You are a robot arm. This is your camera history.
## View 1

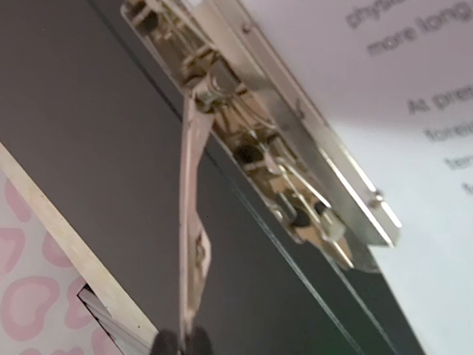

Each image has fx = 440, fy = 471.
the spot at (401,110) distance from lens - 8cm
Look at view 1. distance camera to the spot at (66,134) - 21cm
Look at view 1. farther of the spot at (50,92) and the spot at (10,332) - The spot at (10,332)
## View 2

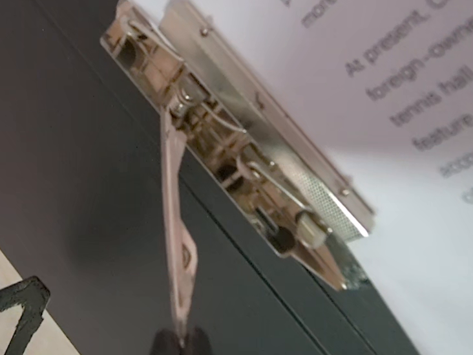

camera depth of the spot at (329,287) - 13cm
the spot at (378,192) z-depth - 11cm
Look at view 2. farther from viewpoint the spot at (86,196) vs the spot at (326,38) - The spot at (86,196)
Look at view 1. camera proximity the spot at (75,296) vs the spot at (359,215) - The spot at (359,215)
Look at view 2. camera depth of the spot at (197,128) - 12cm
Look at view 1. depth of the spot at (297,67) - 9cm
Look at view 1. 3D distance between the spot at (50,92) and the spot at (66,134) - 3cm
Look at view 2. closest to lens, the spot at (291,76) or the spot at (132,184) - The spot at (291,76)
